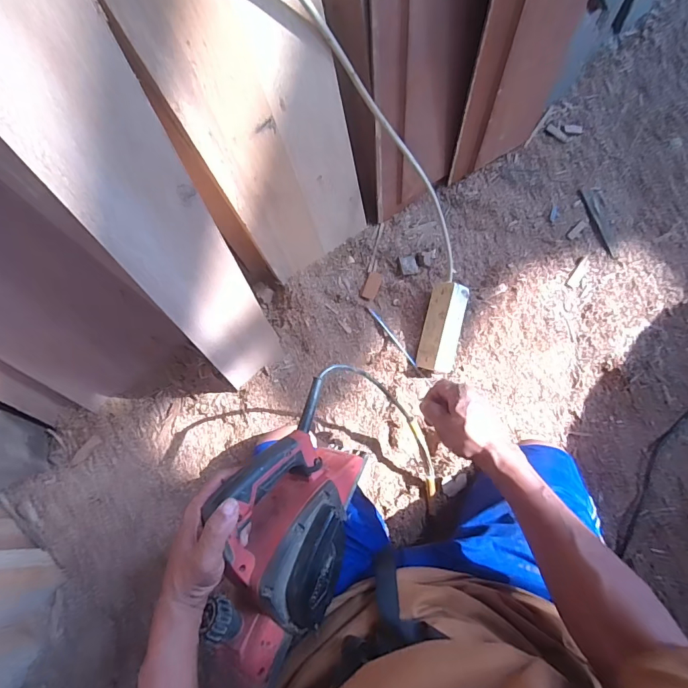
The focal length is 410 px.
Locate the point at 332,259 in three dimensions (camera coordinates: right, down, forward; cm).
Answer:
(-2.2, -15.6, 76.5)

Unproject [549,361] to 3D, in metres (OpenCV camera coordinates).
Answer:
(0.382, 0.033, 0.772)

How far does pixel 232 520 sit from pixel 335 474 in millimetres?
141

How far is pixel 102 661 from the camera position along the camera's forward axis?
0.64 m

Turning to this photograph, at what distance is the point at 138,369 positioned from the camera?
0.72 m

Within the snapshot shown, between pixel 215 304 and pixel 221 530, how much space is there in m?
0.27

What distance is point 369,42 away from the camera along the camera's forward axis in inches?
20.50

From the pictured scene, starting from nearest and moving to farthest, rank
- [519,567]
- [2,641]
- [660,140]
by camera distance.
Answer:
1. [519,567]
2. [2,641]
3. [660,140]

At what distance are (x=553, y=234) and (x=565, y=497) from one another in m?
0.48

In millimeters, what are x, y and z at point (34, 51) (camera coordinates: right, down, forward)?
(-204, -193, 275)

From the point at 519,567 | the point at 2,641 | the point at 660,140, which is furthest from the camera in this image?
the point at 660,140

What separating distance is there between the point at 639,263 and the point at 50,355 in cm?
104.2

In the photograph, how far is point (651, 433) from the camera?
0.76m

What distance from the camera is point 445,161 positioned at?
0.74 metres

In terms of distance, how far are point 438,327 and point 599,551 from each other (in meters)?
0.40

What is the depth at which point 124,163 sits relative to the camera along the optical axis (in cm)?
35.4

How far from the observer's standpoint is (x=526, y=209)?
803mm

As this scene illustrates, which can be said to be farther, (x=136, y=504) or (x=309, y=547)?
(x=136, y=504)

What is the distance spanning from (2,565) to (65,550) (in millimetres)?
84

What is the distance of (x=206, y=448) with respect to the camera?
708mm

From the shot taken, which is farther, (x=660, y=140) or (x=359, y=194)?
(x=660, y=140)

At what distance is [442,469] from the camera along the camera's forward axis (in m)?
0.70

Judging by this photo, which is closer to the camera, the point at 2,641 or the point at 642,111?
the point at 2,641
